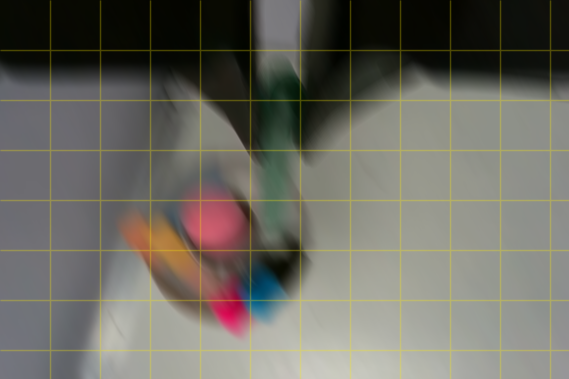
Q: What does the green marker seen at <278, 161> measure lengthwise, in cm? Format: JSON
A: {"estimate_cm": 6.4}
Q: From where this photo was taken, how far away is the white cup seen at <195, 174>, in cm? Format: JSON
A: {"estimate_cm": 37.1}
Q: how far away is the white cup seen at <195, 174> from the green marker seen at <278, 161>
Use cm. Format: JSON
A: {"estimate_cm": 24.0}
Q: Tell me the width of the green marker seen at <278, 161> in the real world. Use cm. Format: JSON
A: {"estimate_cm": 1.1}
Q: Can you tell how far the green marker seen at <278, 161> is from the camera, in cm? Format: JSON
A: {"estimate_cm": 14.2}
